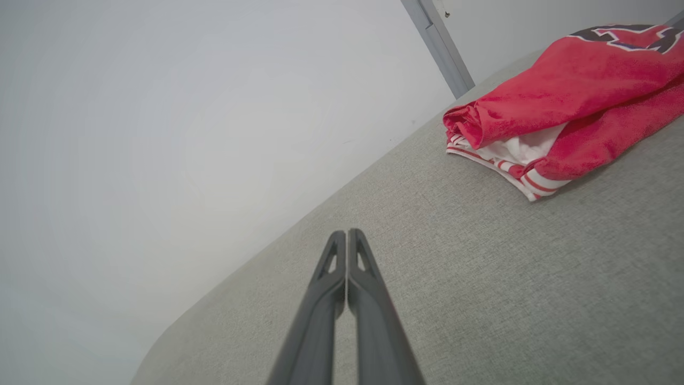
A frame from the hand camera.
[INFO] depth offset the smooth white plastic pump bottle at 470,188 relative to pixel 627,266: not in view
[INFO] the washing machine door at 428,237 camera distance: not in view
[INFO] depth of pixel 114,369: 34.1 in
